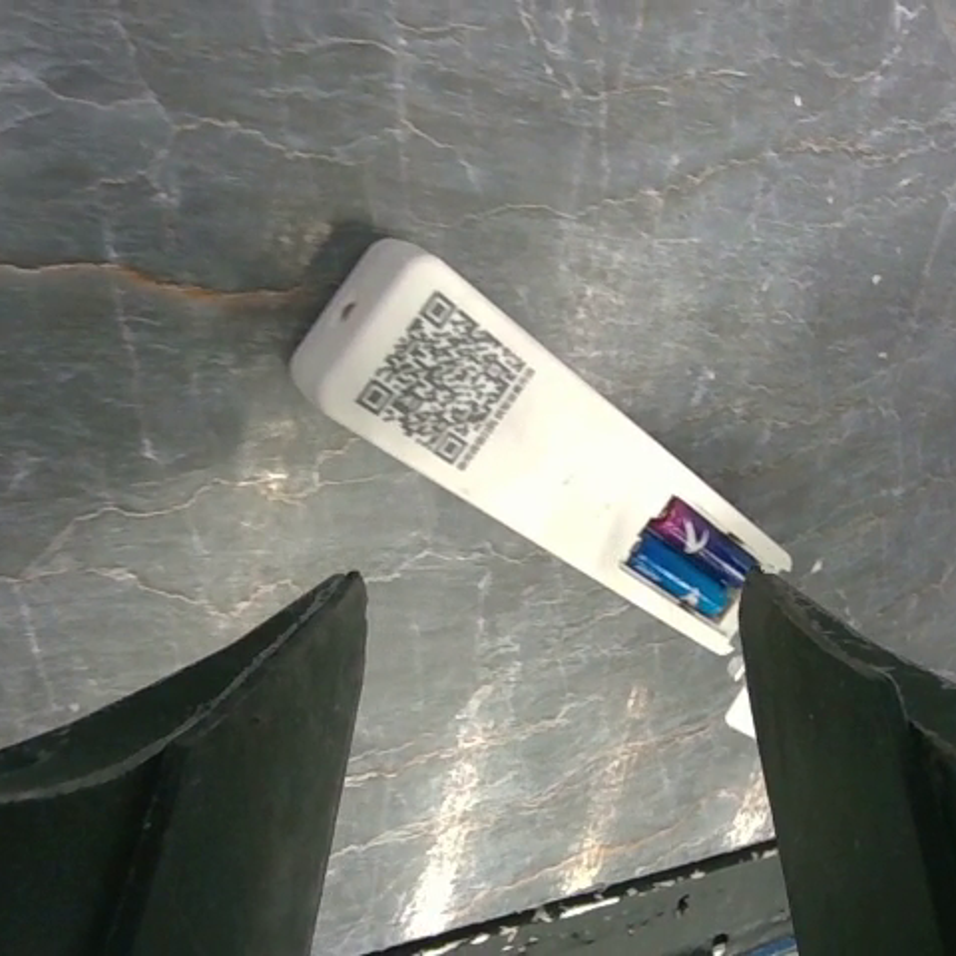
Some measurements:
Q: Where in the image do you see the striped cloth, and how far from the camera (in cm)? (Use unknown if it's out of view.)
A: unknown
Q: How far is it, along the gripper's heading, from the fingertips to the remote near x=504, y=429 (cm)? Reply in plain English. (Use unknown if it's out of view.)
A: 3.9cm more.
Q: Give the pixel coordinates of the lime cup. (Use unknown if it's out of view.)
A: unknown
